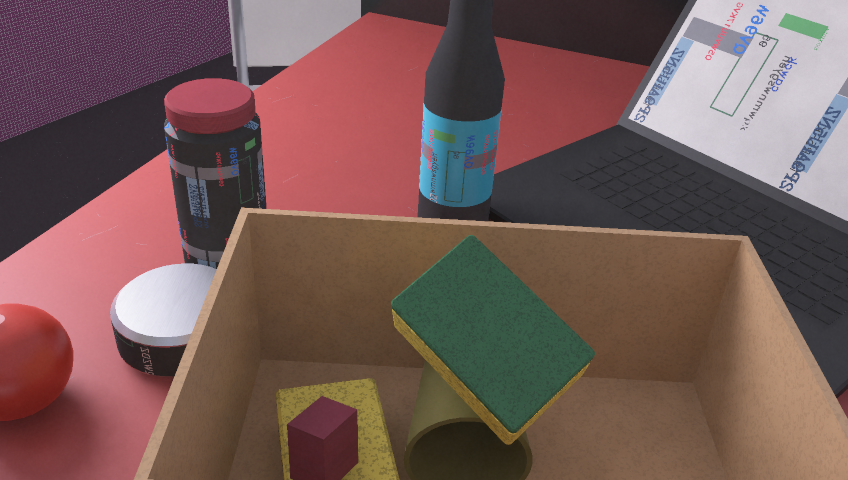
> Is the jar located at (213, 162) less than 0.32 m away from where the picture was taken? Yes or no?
no
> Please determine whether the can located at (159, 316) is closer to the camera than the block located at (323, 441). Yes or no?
no
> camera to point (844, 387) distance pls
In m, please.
about 0.527 m
